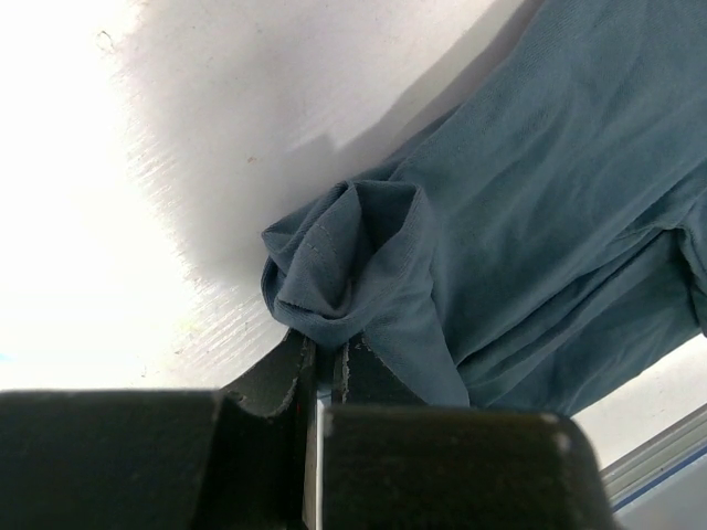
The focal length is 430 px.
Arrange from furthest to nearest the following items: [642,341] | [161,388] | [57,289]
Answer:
[642,341] > [161,388] > [57,289]

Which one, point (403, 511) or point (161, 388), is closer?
point (403, 511)

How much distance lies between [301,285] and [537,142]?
9.2cm

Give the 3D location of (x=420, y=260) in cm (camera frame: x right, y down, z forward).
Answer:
(2.3, -0.3, 14.4)

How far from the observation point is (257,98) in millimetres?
121

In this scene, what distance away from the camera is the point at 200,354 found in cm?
16.3

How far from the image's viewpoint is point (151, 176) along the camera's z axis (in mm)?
123

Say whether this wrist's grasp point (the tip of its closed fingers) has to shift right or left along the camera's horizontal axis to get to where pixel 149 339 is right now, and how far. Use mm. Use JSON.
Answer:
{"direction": "left", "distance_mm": 66}

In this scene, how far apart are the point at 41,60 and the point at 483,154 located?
12.3 centimetres

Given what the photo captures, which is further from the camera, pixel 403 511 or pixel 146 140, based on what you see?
pixel 146 140

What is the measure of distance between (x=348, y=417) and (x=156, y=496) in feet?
0.046

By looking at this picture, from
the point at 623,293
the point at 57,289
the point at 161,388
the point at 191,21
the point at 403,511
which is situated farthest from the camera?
the point at 623,293

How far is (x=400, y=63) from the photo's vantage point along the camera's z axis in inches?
5.01

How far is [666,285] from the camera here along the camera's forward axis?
0.206 metres

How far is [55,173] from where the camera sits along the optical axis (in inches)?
4.55

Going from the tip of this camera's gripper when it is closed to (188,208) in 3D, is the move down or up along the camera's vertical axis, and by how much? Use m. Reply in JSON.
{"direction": "up", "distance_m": 0.036}

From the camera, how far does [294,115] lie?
0.126m

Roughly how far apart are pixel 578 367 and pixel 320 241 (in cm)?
16.6

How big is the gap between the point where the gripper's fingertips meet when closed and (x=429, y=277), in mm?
37

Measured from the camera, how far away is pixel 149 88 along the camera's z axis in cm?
11.2

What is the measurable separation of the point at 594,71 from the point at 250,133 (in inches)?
4.32

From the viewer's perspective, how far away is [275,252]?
13.9cm

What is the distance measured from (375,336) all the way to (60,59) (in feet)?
0.380

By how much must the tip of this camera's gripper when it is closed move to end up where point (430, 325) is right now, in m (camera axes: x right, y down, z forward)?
(0.035, 0.004, 0.014)

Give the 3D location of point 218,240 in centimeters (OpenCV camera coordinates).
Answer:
(-4.3, -0.9, 14.0)

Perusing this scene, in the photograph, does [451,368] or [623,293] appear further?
[623,293]

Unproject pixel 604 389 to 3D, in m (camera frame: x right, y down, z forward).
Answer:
(0.138, 0.066, 0.234)
